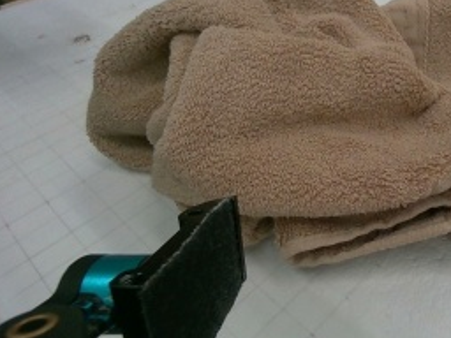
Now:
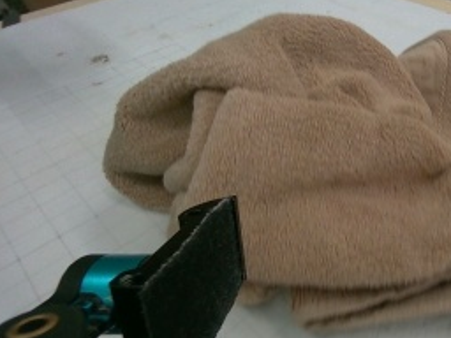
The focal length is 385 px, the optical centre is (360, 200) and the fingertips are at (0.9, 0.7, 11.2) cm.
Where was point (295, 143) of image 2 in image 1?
[273, 75]
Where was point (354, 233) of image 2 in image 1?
[338, 162]
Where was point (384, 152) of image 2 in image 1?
[365, 84]
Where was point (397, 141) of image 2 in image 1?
[377, 74]
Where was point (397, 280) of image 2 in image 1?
[383, 204]
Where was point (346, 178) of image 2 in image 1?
[327, 112]
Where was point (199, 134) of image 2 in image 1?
[177, 75]
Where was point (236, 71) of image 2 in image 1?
[211, 10]
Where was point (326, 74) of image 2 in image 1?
[305, 18]
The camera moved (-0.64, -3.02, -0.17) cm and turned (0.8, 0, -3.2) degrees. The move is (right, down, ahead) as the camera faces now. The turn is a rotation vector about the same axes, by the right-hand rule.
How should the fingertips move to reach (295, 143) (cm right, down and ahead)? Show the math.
In image 1: (273, 75)
Lens distortion: small
With the camera's turn undone = (273, 75) rotated by (-0.8, 0, 3.2) degrees = (280, 76)
Parallax in y = 76 - 143 = -67 px
Pixels from centre = 76 - 200 = -124 px
Depth = (focal length * move down - pixels from centre * move ahead) / parallax = (385 * (-3.02) - (-124) * (-0.17)) / (-67) = (-1162.7 - 21.08) / (-67) = -1183.78 / (-67) = 17.7 cm
Right of the camera = (x - centre x) * depth / focal length = (295 - 360) * 17.7 / 385 = -3.0 cm
Down from the camera = (y - centre y) * depth / focal length = (143 - 200) * 17.7 / 385 = -2.6 cm
Offset = (right, down, depth) - fingertips = (-3.0, -2.6, 17.7) - (0.9, 0.7, 11.2) = (-3.9, -3.3, 6.5) cm
If I closed now, would that point be between the fingertips? no
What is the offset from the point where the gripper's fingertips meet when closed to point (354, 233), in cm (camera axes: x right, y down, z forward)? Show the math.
In image 1: (338, 162)
Lens distortion: small
With the camera's turn undone = (338, 162) rotated by (-0.8, 0, 3.2) degrees = (340, 166)
Parallax in y = 166 - 233 = -67 px
Pixels from centre = 166 - 200 = -34 px
Depth = (focal length * move down - pixels from centre * move ahead) / parallax = (385 * (-3.02) - (-34) * (-0.17)) / (-67) = (-1162.7 - 5.78) / (-67) = -1168.48 / (-67) = 17.4 cm
Right of the camera = (x - centre x) * depth / focal length = (354 - 360) * 17.4 / 385 = -0.3 cm
Down from the camera = (y - centre y) * depth / focal length = (233 - 200) * 17.4 / 385 = 1.5 cm
Offset = (right, down, depth) - fingertips = (-0.3, 1.5, 17.4) - (0.9, 0.7, 11.2) = (-1.2, 0.8, 6.2) cm
If I closed now, would that point be between the fingertips? no
